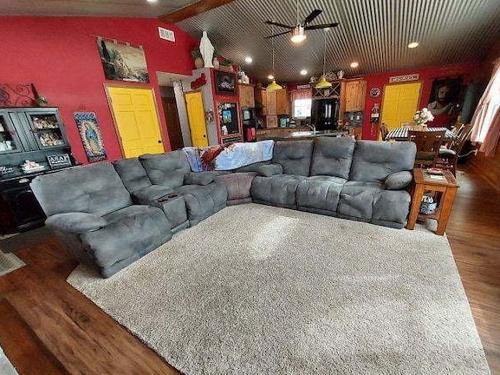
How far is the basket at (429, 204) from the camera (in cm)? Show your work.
Edges: (430, 195), (425, 215)
Physical size ≈ 22.7 cm
Size in the image = √((430 - 425)² + (215 - 195)²) = 21 px
Focal length ≈ 220 px
Distance = focal length · physical size / size in the image = 220 · 22.7 / 21 = 237.8 cm
